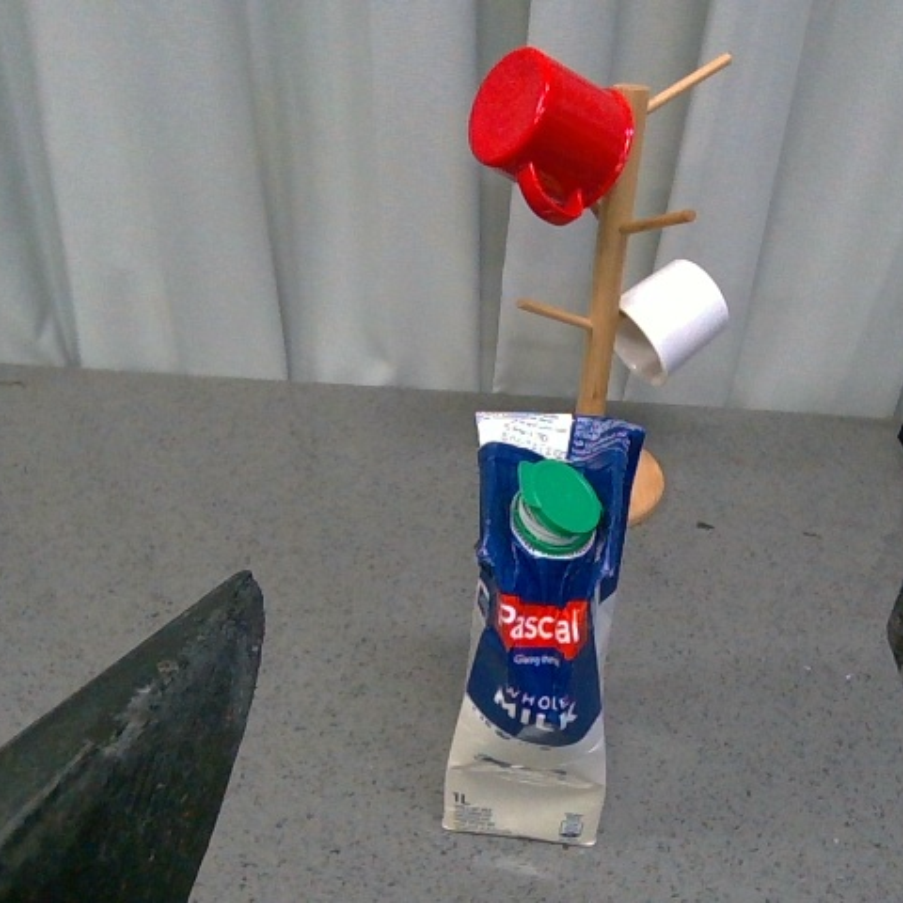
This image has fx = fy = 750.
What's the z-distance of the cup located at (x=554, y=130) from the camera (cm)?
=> 40.3
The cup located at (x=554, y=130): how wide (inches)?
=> 3.7
